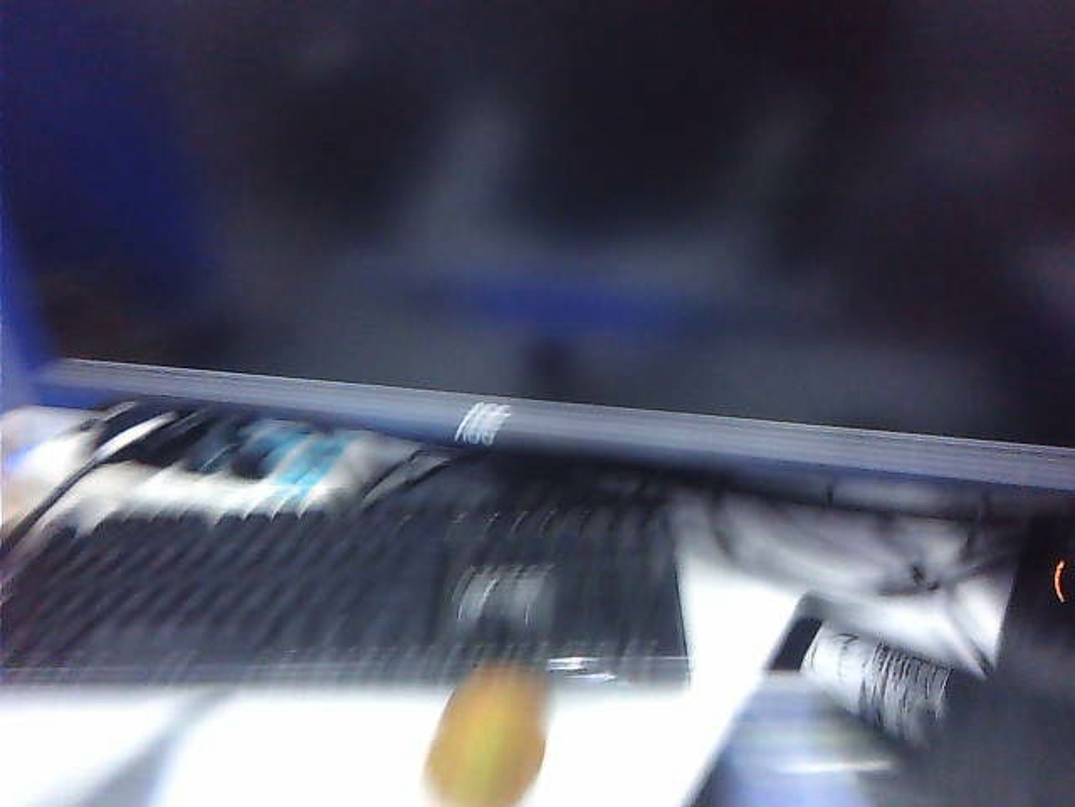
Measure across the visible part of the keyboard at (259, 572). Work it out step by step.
Real span ≈ 42.7 cm
Edge pixels: (14, 573), (675, 571)
Span in the image = sqrt((675 - 14)^2 + (573 - 571)^2) = 661 px
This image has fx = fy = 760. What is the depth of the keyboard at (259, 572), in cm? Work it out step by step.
Distance = focal length * real span / span in the image = 760 * 42.7 / 661 = 49.1 cm
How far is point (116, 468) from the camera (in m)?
0.600
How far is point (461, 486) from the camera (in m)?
0.542
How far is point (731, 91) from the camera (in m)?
0.331
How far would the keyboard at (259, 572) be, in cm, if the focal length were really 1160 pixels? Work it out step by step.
Distance = focal length * real span / span in the image = 1160 * 42.7 / 661 = 74.9 cm
